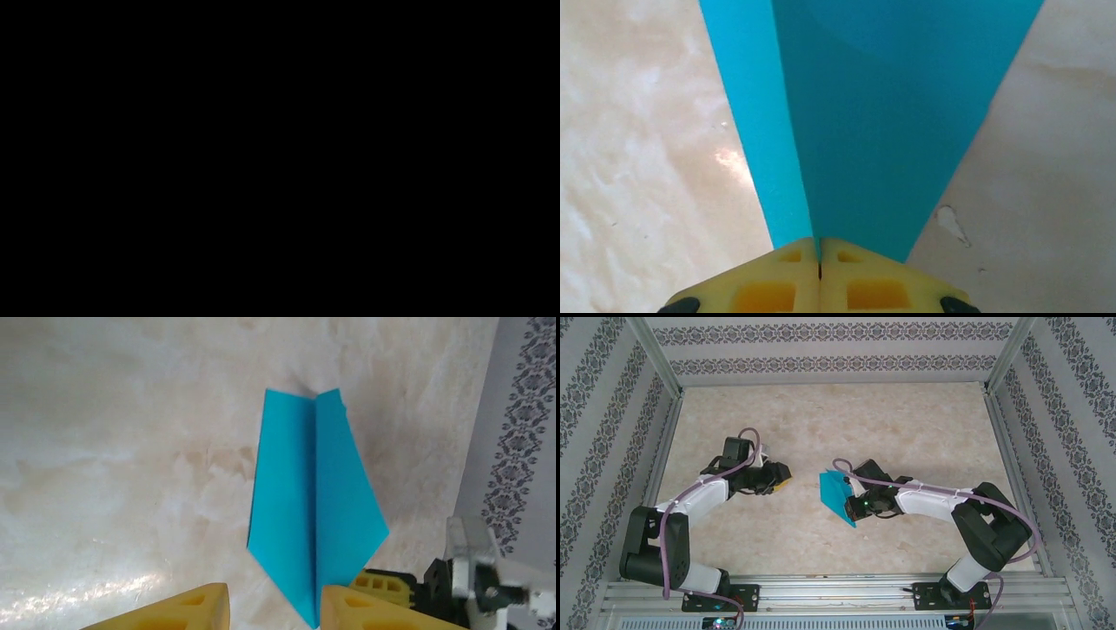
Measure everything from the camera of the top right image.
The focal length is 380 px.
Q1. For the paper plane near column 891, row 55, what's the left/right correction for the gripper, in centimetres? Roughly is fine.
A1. Roughly 2 cm right.

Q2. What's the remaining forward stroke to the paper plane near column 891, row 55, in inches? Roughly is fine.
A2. 1 in forward.

